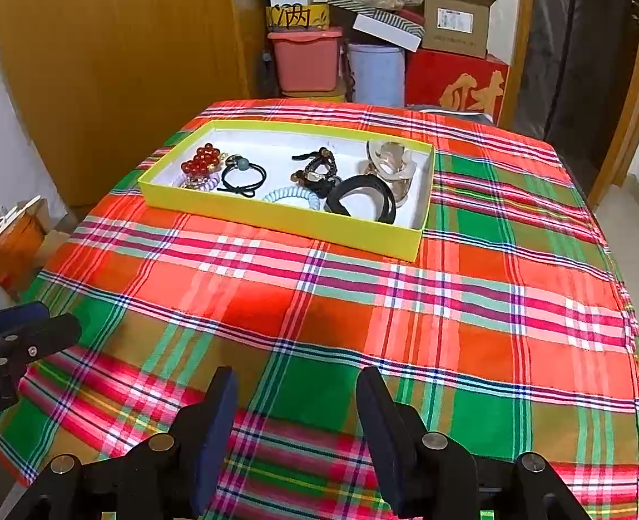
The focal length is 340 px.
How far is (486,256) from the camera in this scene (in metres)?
0.272

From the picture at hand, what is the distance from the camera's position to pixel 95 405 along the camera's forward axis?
0.183m

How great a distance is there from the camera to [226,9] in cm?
61.7

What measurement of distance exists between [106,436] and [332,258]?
0.212 m

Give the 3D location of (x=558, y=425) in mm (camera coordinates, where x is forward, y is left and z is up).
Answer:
(167, -162, -104)

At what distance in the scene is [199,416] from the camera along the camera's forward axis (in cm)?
8.4

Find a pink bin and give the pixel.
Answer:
(306, 59)

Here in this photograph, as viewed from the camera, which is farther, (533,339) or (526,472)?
(533,339)

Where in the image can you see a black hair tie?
(244, 177)

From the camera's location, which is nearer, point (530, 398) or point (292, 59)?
point (530, 398)

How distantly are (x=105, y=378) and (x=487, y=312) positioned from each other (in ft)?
0.927

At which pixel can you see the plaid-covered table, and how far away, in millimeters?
(353, 329), 226 millimeters

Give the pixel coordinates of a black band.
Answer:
(364,195)

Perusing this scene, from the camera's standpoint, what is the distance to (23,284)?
0.601 m

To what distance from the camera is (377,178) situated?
291 mm

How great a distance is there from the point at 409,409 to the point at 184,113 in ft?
3.065

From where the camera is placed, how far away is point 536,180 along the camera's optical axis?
1.186 feet

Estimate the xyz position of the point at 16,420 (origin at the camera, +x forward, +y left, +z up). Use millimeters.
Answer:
(163, 232, -118)

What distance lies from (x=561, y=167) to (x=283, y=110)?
0.419 m

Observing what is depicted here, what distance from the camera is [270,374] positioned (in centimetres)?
20.4

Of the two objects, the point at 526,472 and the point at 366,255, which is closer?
the point at 526,472

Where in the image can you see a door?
(631,56)

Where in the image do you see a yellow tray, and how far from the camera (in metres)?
(281, 223), 0.286 metres
